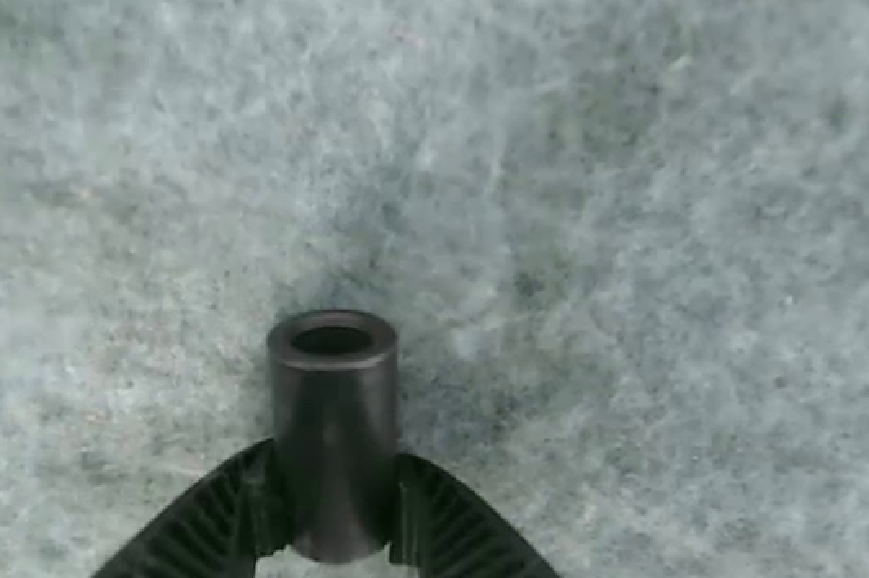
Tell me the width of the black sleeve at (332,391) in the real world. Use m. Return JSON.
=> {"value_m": 0.019}
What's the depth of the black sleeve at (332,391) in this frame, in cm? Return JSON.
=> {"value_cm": 10.2}
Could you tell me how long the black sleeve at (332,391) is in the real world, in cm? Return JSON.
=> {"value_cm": 3.9}
